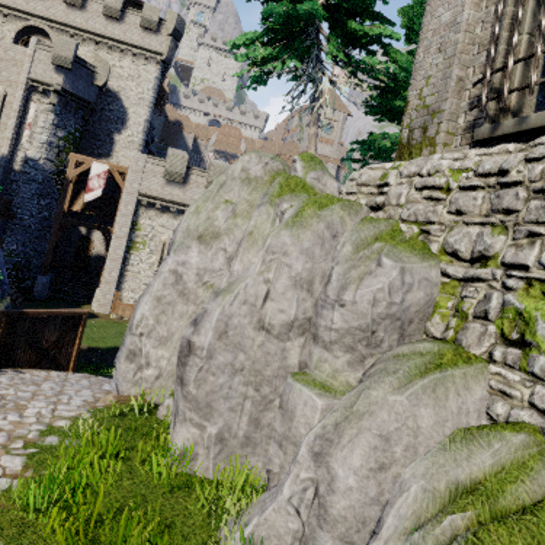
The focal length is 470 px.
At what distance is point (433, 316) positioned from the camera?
6.26m

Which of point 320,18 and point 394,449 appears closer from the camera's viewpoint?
point 394,449

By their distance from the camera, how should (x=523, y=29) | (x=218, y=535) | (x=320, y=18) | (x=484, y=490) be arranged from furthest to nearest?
(x=320, y=18) > (x=523, y=29) > (x=218, y=535) > (x=484, y=490)

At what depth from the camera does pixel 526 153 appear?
5.86 m

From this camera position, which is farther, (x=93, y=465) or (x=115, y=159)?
(x=115, y=159)

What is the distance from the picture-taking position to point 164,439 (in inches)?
285

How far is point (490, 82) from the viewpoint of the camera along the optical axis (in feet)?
23.2

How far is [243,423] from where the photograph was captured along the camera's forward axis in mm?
6567

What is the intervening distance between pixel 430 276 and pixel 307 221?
1.99 m

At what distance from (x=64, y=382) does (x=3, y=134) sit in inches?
959

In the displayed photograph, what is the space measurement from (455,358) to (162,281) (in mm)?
6372

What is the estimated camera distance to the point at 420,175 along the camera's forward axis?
7447mm

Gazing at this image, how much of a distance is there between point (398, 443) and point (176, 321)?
5.98 metres

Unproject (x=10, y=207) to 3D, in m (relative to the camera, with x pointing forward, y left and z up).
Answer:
(28.75, 17.52, 4.37)

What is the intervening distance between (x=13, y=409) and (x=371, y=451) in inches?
234

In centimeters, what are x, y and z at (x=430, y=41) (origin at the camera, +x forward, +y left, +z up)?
(822, -278, 414)

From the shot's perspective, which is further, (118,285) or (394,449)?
(118,285)

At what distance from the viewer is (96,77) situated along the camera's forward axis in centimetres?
3121

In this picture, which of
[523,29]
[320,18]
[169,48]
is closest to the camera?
[523,29]

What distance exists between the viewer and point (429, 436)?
483 cm

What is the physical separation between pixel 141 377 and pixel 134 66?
32.4 m

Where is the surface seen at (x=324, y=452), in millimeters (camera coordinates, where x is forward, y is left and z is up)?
(4962, -467, -1721)

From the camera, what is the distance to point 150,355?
370 inches
